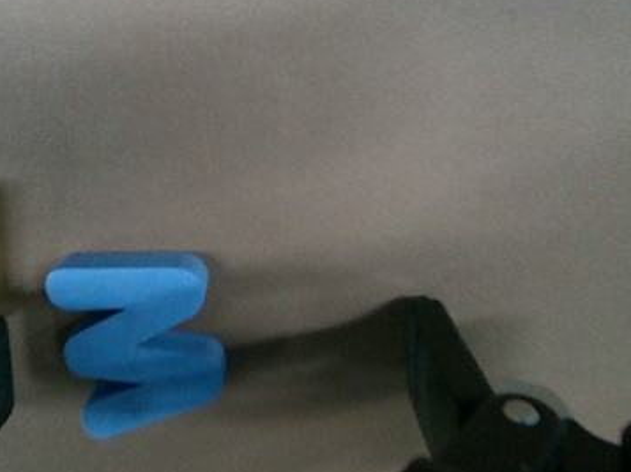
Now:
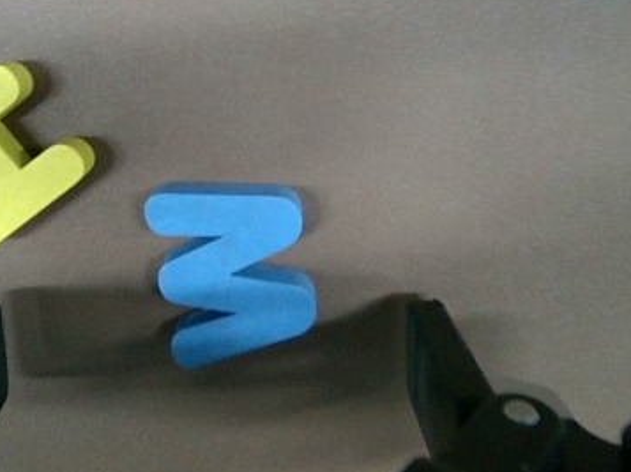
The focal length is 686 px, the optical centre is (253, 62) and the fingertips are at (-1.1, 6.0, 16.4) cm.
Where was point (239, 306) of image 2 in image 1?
[145, 377]
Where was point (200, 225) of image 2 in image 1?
[102, 299]
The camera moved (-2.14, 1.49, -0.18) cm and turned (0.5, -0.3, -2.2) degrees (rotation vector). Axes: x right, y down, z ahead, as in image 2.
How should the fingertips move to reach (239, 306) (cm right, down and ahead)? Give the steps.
Same point in image 1: (145, 377)
Lens distortion: small
With the camera's turn undone = (145, 377) rotated by (-0.5, 0.3, 2.2) degrees = (136, 380)
Shift in x = 136 − 239 = -103 px
Pixels from centre = 136 − 253 = -117 px
Depth = (focal length × move right − pixels from centre × move ahead) / shift = (686 × (-2.14) − (-117) × (-0.18)) / (-103) = (-1468.04 − 21.06) / (-103) = -1489.1 / (-103) = 14.5 cm
Right of the camera = (x − centre x) × depth / focal length = (239 − 253) × 14.5 / 686 = -0.3 cm
Down from the camera = (y − centre y) × depth / focal length = (306 − 62) × 14.5 / 686 = 5.2 cm
Offset = (right, down, depth) − fingertips = (-0.3, 5.2, 14.5) − (-1.1, 6.0, 16.4) = (0.8, -0.8, -1.9) cm
Between the fingers? yes
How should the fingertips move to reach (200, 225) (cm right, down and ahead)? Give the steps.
Same point in image 1: (102, 299)
Lens distortion: small
With the camera's turn undone = (102, 299) rotated by (-0.5, 0.3, 2.2) degrees = (96, 300)
Shift in x = 96 − 200 = -104 px
Pixels from centre = 96 − 253 = -157 px
Depth = (focal length × move right − pixels from centre × move ahead) / shift = (686 × (-2.14) − (-157) × (-0.18)) / (-104) = (-1468.04 − 28.26) / (-104) = -1496.3 / (-104) = 14.4 cm
Right of the camera = (x − centre x) × depth / focal length = (200 − 253) × 14.4 / 686 = -1.1 cm
Down from the camera = (y − centre y) × depth / focal length = (225 − 62) × 14.4 / 686 = 3.4 cm
Offset = (right, down, depth) − fingertips = (-1.1, 3.4, 14.4) − (-1.1, 6.0, 16.4) = (0.0, -2.6, -2.0) cm
Between the fingers? no
